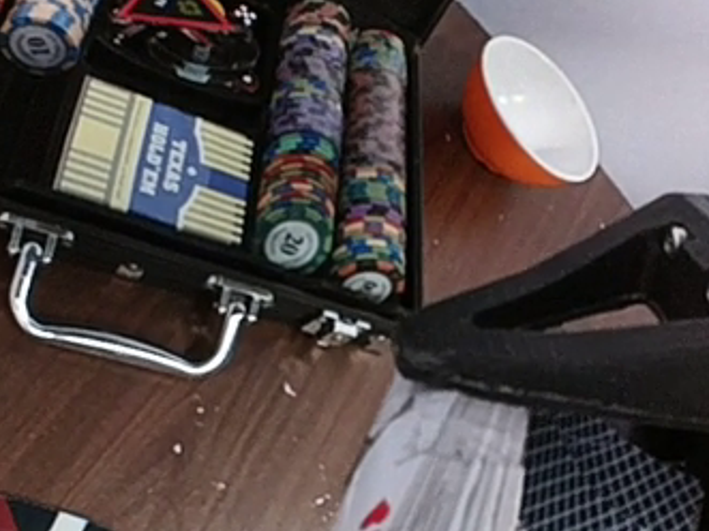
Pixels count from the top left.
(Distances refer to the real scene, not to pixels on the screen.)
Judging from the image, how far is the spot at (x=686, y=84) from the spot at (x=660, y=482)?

~22.3 inches

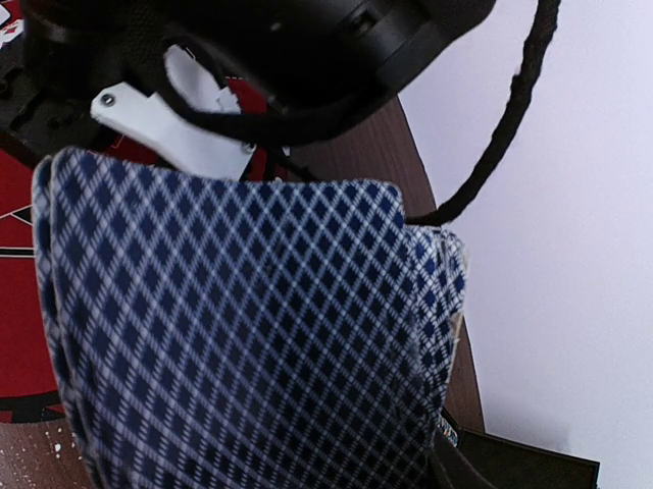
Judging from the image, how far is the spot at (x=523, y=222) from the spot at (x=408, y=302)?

~17.3 inches

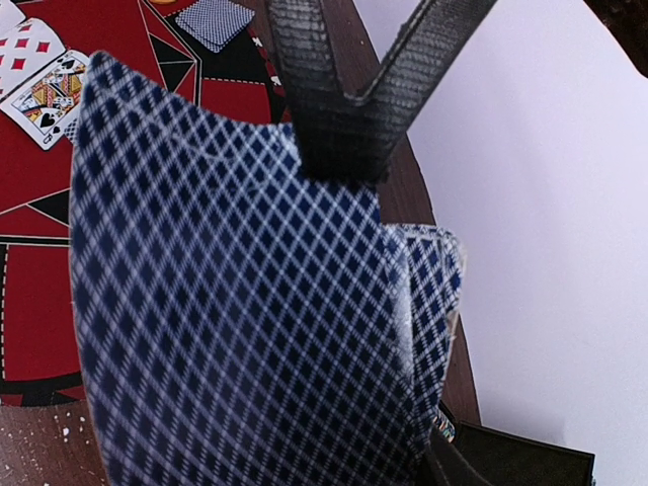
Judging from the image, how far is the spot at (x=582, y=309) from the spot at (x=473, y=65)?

~15.4 inches

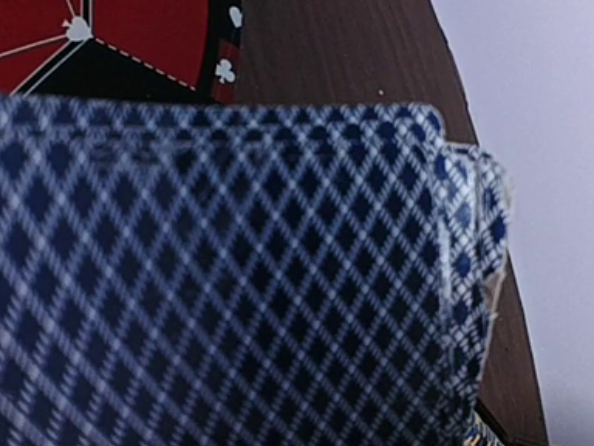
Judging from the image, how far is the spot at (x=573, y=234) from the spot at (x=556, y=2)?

~8.6 inches

